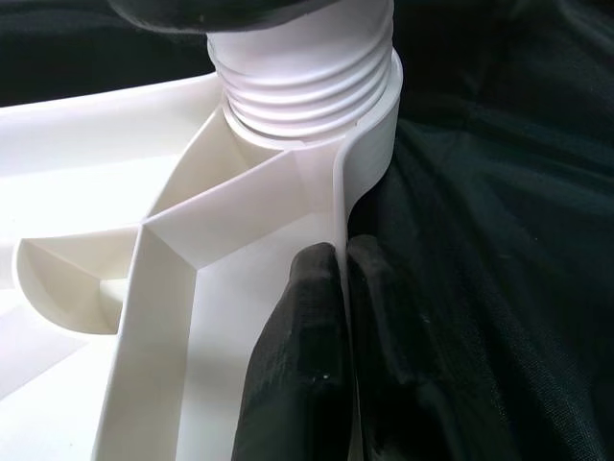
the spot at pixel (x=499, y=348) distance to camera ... 4.9 in
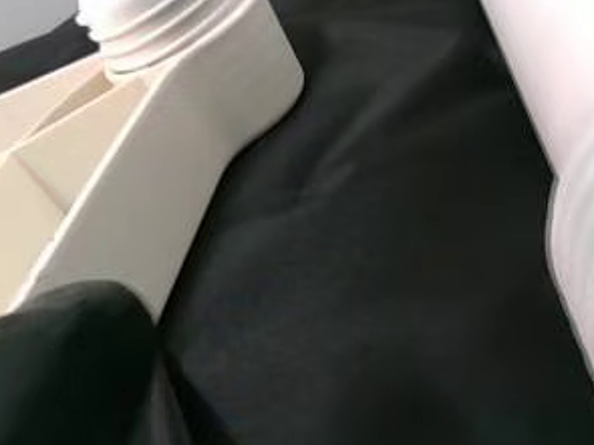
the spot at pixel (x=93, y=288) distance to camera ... 3.8 in
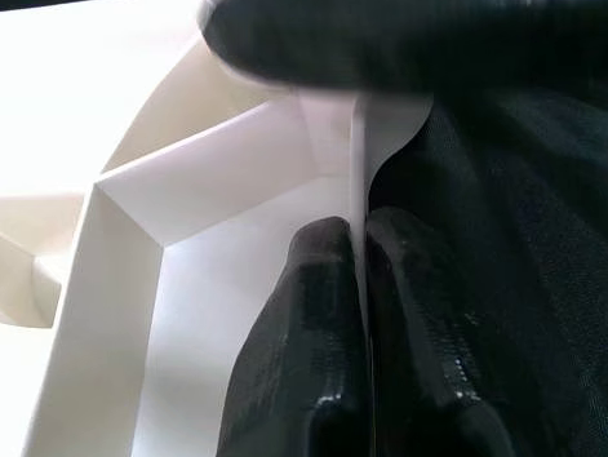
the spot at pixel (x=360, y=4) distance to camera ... 2.9 in
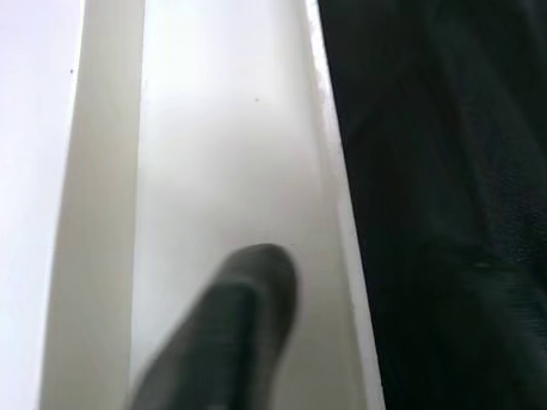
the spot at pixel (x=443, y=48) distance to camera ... 5.8 in
